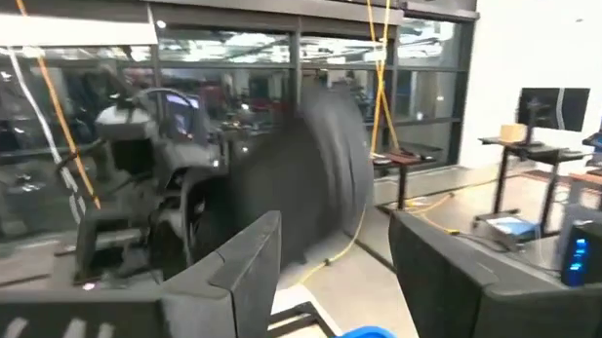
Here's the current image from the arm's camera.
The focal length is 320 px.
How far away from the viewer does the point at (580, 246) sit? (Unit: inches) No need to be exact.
around 93 in
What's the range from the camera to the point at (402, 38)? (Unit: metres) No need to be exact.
around 4.63 m
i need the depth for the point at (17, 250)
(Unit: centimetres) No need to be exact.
around 293 cm
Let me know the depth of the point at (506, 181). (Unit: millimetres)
around 4614 mm
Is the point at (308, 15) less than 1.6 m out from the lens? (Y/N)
N
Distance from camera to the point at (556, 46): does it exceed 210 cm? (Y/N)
Y
